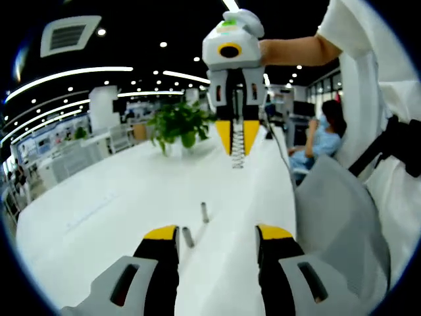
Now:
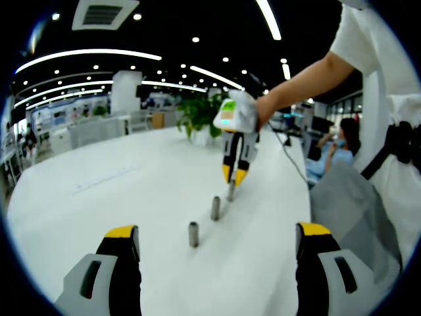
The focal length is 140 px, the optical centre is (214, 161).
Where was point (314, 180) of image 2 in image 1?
[301, 170]
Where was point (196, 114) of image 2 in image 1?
[166, 128]
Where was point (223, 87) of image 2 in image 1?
[200, 87]
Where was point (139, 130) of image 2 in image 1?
[122, 146]
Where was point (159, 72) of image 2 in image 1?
[133, 82]
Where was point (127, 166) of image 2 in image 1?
[107, 195]
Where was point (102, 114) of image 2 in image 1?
[83, 136]
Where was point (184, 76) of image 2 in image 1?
[158, 82]
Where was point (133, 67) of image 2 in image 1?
[106, 82]
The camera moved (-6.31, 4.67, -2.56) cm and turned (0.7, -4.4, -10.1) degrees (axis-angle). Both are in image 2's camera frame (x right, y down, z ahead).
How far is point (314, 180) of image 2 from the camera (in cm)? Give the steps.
In image 1: (301, 170)
Lens distortion: too large to triangulate
Depth by eye ≈ 82.2 cm
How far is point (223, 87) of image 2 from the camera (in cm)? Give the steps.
In image 1: (200, 87)
Lens distortion: too large to triangulate
Depth by eye ≈ 579.6 cm
